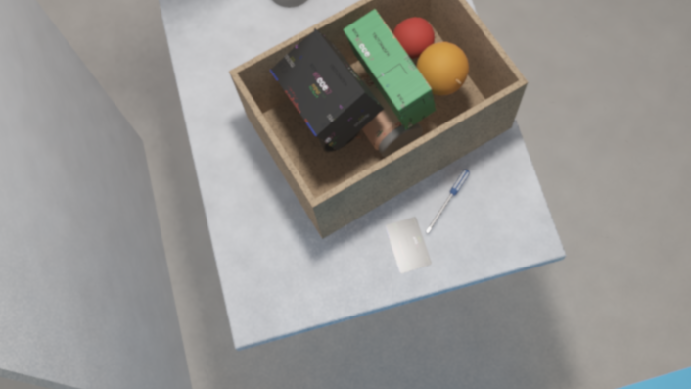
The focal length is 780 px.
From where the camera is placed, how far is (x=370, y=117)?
120.9 centimetres

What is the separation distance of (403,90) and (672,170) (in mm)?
1126

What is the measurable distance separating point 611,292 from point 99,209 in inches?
47.62

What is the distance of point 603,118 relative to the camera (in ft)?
6.765

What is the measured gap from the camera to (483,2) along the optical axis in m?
2.196

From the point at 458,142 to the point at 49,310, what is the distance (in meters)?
0.662

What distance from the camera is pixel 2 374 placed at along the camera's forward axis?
37.86 inches

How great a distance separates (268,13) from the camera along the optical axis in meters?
1.449

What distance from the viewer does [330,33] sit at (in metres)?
1.271

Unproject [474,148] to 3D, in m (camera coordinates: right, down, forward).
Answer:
(0.220, -0.079, 1.332)

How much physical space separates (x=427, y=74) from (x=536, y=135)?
3.017 feet

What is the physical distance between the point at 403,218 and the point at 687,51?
124.1 centimetres

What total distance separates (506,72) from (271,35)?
0.451 metres

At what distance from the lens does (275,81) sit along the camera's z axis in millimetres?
1308

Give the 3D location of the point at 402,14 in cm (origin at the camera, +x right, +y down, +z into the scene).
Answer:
(9.8, -30.9, 134.5)

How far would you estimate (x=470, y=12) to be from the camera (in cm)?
123.3

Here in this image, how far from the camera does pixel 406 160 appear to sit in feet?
3.907

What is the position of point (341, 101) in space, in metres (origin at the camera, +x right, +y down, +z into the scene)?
(-0.006, -0.139, 1.172)
